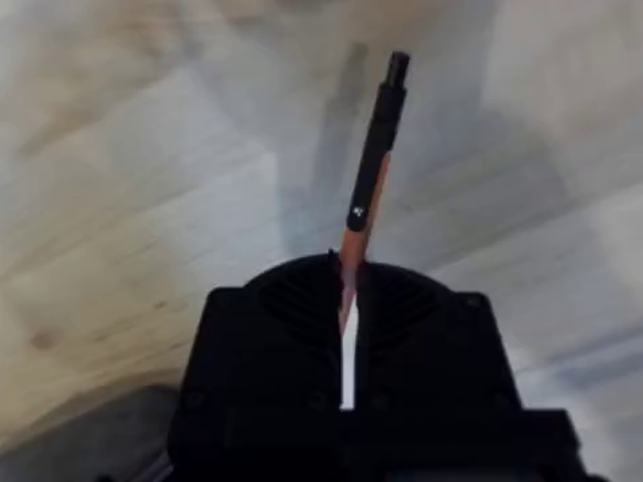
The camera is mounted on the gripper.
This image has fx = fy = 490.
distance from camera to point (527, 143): 0.214 m
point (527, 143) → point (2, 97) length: 0.232 m
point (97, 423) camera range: 0.299 m
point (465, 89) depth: 0.205 m
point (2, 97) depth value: 0.220 m
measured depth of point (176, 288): 0.265 m
